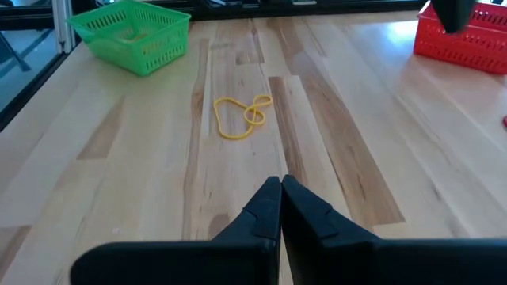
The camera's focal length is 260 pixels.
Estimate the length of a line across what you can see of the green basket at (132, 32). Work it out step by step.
Actual size ≈ 17.3 cm
Edges: (69, 19), (185, 50)
Size in the image = √((185 − 69)² + (50 − 19)²) = 120 px
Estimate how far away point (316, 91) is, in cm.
33.8
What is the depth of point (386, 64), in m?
0.39
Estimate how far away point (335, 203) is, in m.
0.22
